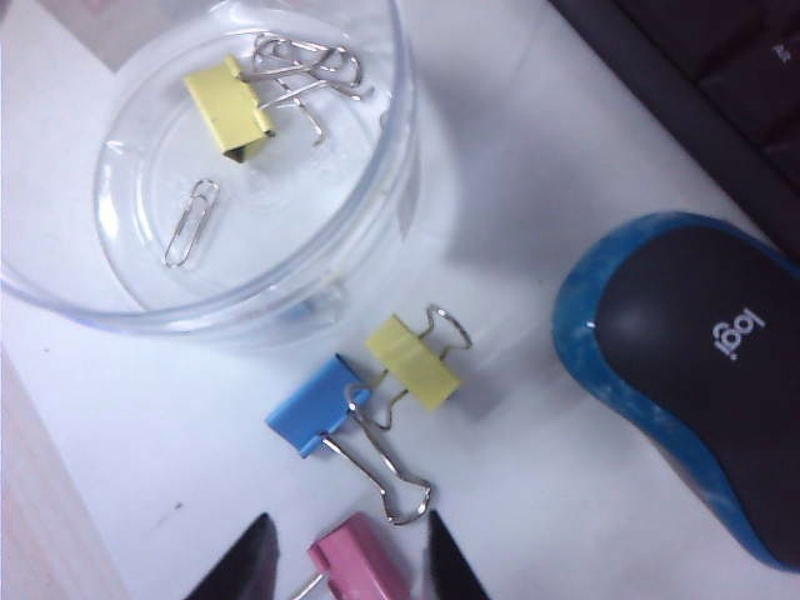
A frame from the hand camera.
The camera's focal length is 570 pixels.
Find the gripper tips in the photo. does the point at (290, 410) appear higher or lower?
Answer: higher
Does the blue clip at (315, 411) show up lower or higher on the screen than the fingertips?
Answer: higher
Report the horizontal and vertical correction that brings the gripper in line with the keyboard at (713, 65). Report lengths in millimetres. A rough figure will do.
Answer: 86 right / 56 up
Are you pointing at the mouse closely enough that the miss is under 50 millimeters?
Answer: no
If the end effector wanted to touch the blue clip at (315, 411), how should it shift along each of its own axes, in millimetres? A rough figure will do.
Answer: 17 left / 23 down / 51 forward
